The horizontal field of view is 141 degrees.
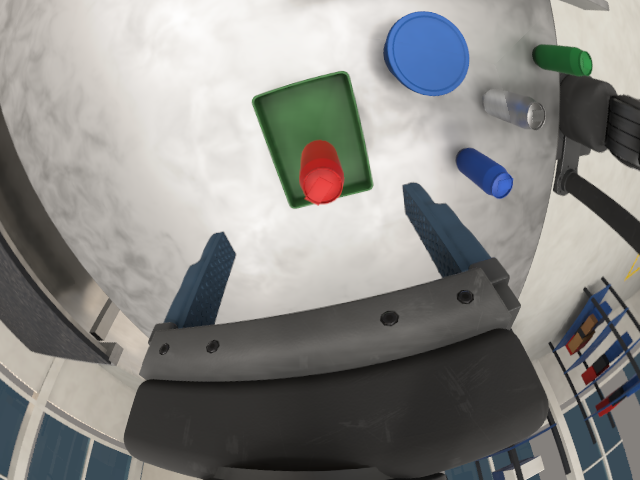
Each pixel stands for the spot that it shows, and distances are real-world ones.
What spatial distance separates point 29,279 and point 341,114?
1738 mm

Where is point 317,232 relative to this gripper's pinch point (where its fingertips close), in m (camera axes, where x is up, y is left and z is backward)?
(0.000, -0.001, -0.232)

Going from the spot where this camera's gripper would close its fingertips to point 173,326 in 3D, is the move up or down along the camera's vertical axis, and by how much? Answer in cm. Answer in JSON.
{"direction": "down", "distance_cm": 4.8}

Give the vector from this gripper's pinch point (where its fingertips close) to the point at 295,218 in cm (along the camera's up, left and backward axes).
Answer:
(2.0, 3.1, -21.7)

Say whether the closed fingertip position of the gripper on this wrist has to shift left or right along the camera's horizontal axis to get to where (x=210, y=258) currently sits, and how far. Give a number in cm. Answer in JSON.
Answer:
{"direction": "left", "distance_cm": 5.6}

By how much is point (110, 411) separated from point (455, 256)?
17.622 feet

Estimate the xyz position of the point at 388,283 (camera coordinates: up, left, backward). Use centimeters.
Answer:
(-7.9, -12.5, -45.7)

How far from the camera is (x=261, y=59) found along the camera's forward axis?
0.795 feet

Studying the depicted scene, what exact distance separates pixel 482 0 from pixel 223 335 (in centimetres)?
42.7

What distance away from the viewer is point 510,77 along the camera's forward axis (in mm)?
243

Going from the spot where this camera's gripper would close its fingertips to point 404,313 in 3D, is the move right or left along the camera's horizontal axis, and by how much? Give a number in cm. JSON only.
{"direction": "right", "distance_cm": 2.5}

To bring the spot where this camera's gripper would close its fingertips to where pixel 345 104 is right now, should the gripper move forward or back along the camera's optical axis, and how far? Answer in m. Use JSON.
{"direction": "forward", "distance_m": 0.123}

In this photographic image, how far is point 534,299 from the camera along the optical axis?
211.8 cm

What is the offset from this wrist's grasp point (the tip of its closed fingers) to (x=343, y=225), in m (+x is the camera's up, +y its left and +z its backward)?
(0.010, -0.039, -0.227)

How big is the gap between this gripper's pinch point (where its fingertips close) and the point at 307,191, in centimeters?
7.0

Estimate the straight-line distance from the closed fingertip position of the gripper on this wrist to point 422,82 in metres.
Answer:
0.20

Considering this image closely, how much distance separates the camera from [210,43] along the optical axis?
22.3 centimetres

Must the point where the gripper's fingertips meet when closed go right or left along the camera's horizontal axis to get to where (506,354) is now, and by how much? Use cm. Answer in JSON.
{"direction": "right", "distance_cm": 4.4}

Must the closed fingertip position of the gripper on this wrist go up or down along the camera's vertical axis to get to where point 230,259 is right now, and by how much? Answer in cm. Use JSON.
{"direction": "down", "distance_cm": 2.3}

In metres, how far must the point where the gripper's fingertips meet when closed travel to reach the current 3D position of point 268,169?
0.20
